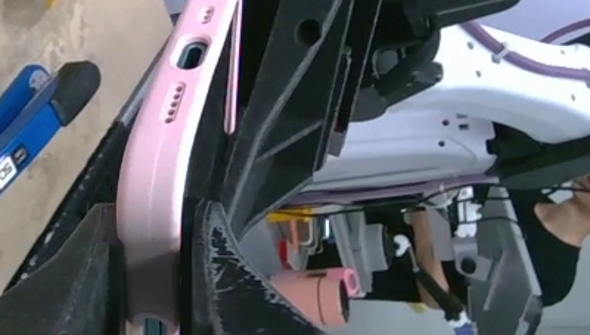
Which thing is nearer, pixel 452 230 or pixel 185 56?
pixel 185 56

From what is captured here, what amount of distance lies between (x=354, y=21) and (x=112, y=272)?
0.161 m

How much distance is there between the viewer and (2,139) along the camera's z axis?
41.3 centimetres

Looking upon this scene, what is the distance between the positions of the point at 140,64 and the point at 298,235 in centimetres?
55.7

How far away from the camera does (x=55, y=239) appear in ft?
1.653

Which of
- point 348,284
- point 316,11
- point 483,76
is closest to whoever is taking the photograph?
point 316,11

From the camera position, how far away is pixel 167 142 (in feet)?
0.377

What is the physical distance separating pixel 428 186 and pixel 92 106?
1.641 feet

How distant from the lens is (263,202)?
224 mm

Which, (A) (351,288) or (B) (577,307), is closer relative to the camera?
(A) (351,288)

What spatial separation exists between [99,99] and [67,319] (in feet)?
1.825

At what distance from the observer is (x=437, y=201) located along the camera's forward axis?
3.187 feet

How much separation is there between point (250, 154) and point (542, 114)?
0.330m

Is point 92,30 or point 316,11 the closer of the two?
point 316,11

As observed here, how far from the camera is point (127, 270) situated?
11.6cm

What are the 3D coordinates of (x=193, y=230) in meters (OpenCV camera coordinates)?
(-0.020, 0.012, 0.121)

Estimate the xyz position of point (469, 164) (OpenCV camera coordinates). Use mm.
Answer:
(142, -4, 559)

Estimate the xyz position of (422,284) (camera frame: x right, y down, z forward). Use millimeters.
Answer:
(305, 284, 1673)

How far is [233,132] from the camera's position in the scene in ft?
0.638

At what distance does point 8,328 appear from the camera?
7.3 cm

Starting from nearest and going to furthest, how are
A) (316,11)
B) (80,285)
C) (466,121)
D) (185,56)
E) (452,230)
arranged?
(80,285), (185,56), (316,11), (466,121), (452,230)

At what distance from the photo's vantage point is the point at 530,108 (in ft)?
1.508

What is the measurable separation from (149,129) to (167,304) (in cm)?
3.3
